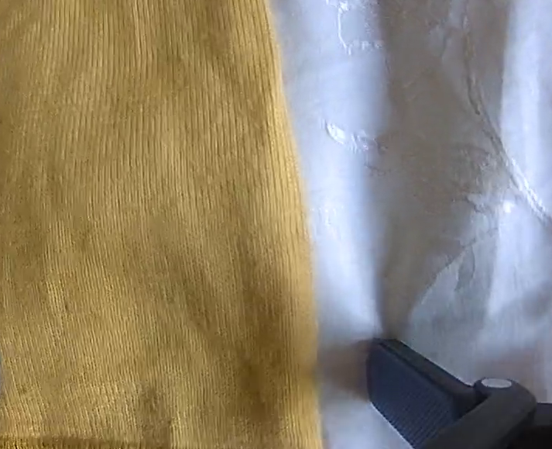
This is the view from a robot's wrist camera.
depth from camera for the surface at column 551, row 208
Depth: 11.4 centimetres.
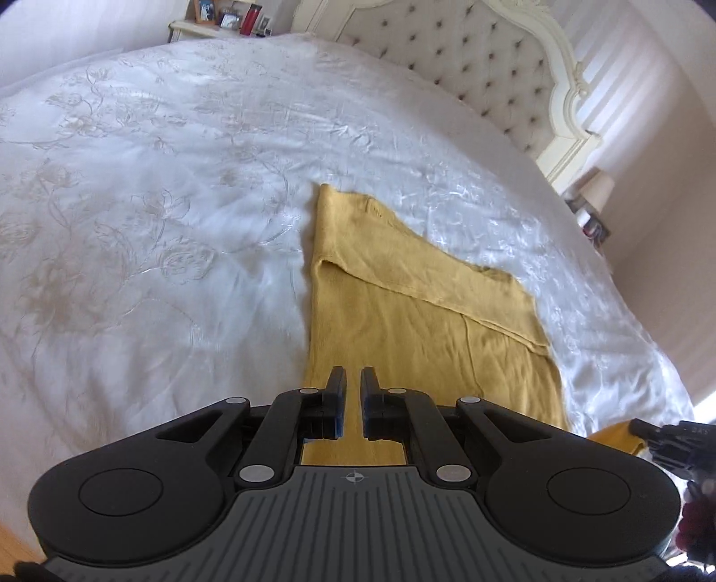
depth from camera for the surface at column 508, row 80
Depth: 129.3 centimetres.
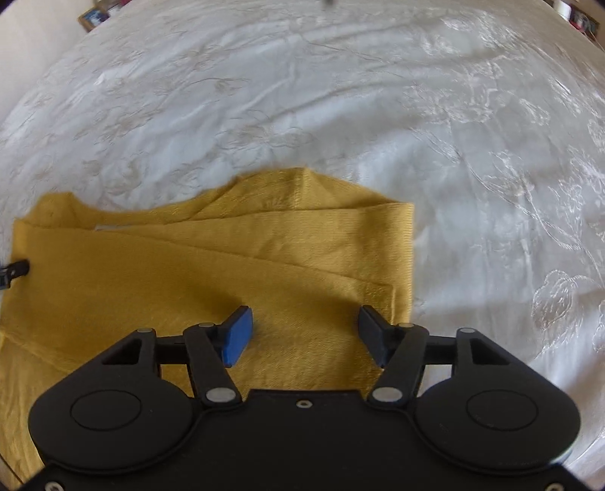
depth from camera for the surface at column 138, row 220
Depth: 17.9 centimetres.
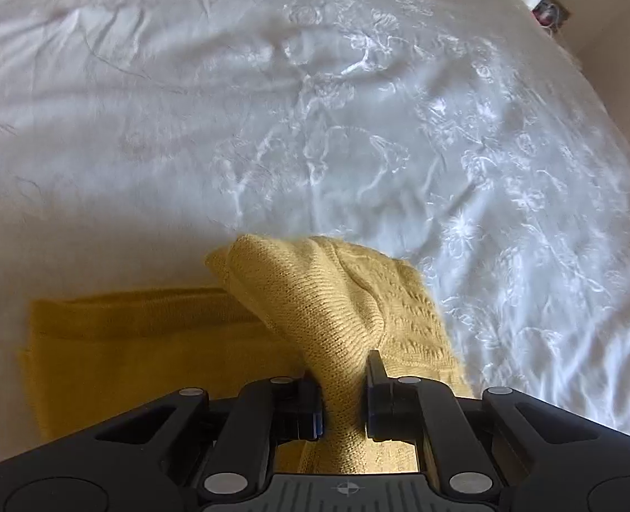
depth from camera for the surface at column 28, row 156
Depth: 20.3 centimetres.
